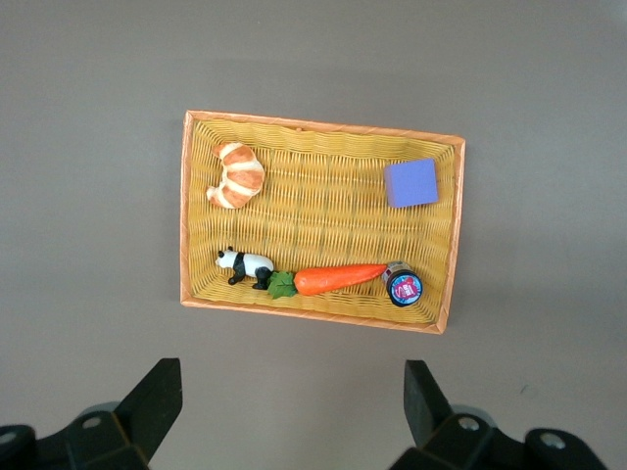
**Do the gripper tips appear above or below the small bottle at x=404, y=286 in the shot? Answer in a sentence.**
The gripper tips appear below the small bottle at x=404, y=286 in the shot.

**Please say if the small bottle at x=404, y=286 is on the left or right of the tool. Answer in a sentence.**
Relative to the gripper, the small bottle at x=404, y=286 is on the right.

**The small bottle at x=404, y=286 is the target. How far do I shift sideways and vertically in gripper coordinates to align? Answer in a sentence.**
To line the gripper up with the small bottle at x=404, y=286 in its own frame, it should move 5.1 inches right and 1.3 inches down.

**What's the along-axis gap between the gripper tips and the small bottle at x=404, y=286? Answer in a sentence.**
To be level with the small bottle at x=404, y=286, the gripper must still advance 13.8 inches.

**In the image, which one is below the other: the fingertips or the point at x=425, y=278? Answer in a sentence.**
The fingertips appear below the point at x=425, y=278 in the image.

